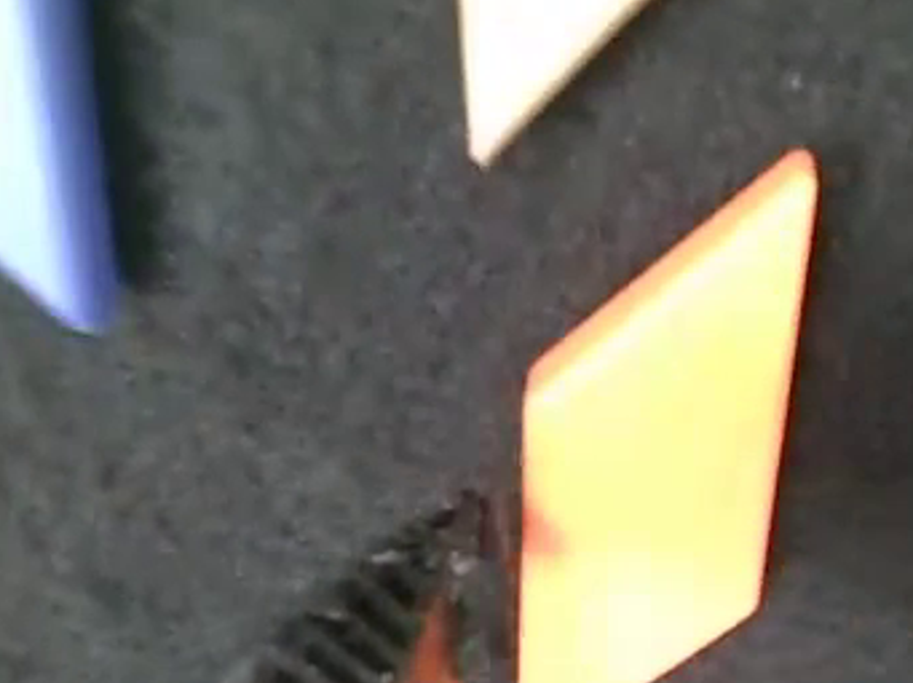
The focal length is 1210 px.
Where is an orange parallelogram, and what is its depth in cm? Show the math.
Location: (657, 405)
Edge pixels: (525, 437), (774, 472)
Apparent span = √((774 - 525)² + (472 - 437)²) = 251 px
Physical span ≈ 2.6 cm
Depth = focal length · physical span / apparent span = 1210 · 2.6 / 251 = 12.5 cm
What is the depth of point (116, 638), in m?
0.143
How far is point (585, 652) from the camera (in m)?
0.137
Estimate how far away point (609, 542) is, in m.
0.130
